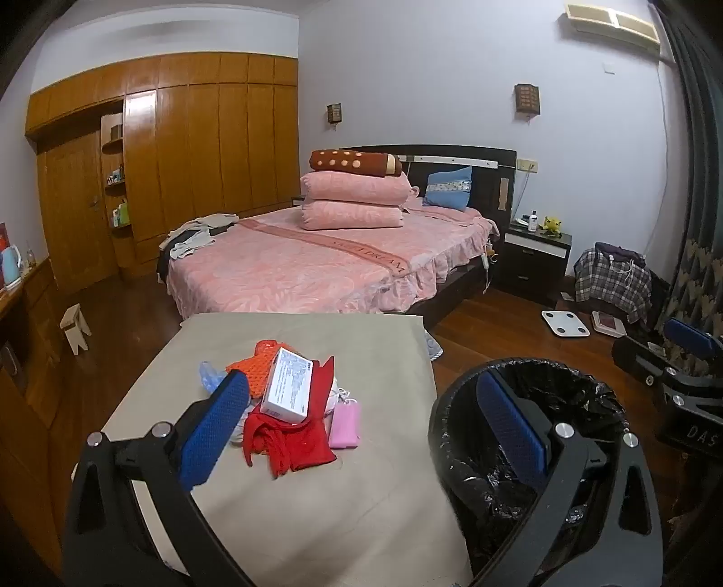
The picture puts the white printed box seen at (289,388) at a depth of 0.35 m.
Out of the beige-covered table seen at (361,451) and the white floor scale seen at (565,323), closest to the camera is the beige-covered table.
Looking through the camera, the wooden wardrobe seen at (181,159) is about 2.29 m away.
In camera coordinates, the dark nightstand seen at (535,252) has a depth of 1.56 m.
